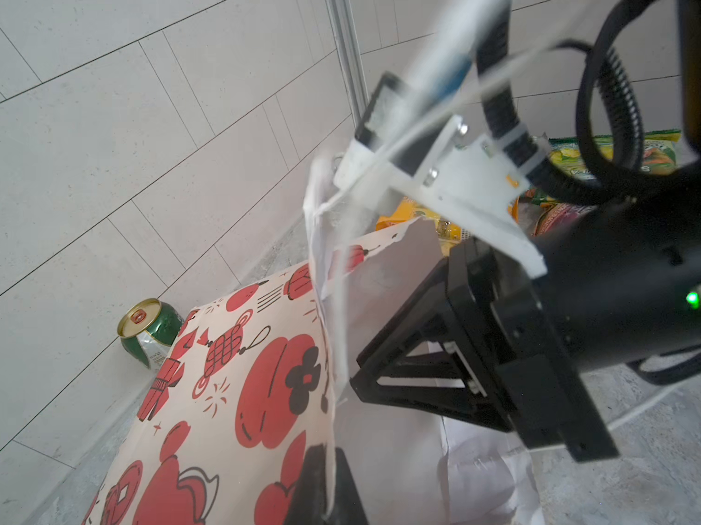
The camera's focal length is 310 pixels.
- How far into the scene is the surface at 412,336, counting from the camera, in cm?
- 14.4 cm.
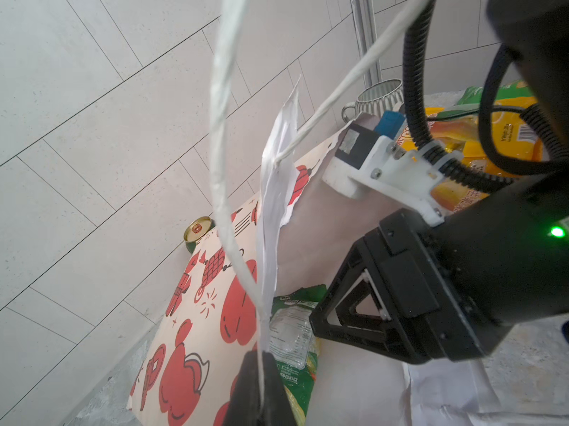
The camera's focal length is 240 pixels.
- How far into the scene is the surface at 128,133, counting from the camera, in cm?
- 36.6 cm.
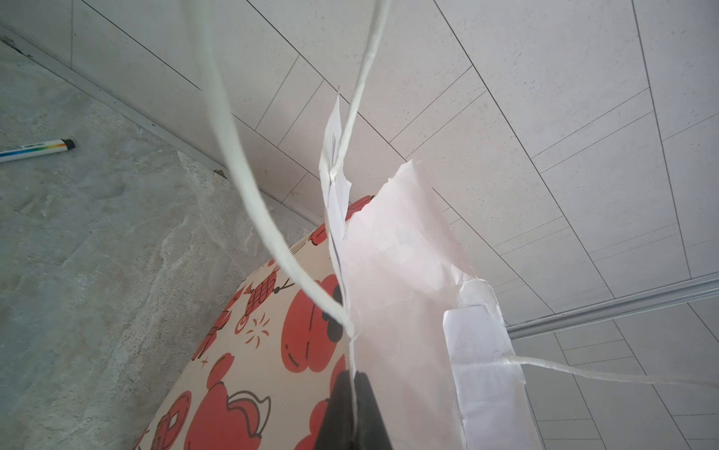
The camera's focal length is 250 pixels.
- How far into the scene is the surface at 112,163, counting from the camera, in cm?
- 29.2 cm.
